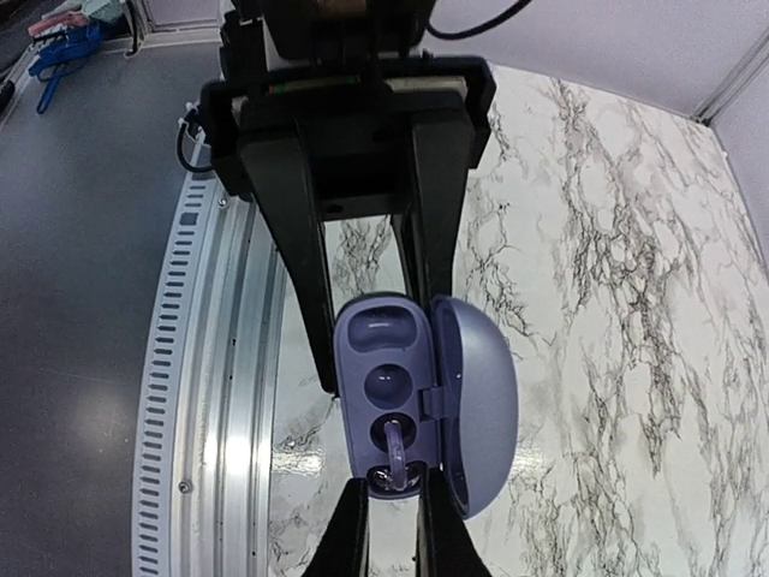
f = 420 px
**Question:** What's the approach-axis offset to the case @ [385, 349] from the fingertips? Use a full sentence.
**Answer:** For the fingertips to be even with the case @ [385, 349], the arm must advance 29 mm.

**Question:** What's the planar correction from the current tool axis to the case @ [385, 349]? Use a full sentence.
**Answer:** The alignment correction needed for the case @ [385, 349] in the gripper's frame is 2 mm to the right and 25 mm up.

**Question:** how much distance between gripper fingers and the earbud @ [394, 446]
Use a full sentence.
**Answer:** The earbud @ [394, 446] is located 18 mm from the end effector's fingertips.

